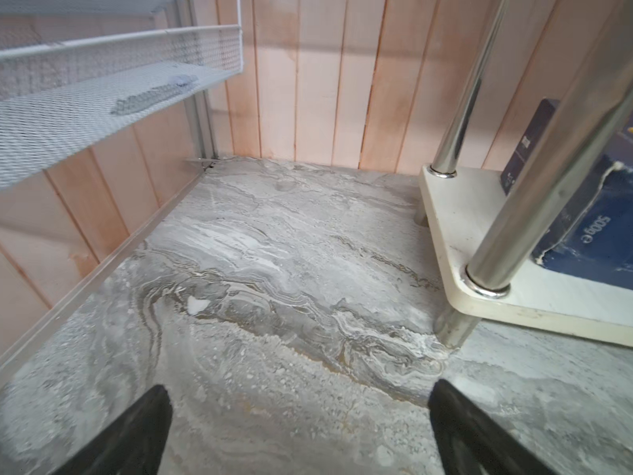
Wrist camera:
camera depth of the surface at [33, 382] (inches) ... 6.9
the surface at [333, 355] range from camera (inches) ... 8.2
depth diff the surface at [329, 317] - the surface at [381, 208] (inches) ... -5.4
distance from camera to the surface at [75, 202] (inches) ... 11.0
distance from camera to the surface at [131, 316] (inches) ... 8.7
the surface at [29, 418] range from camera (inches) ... 6.2
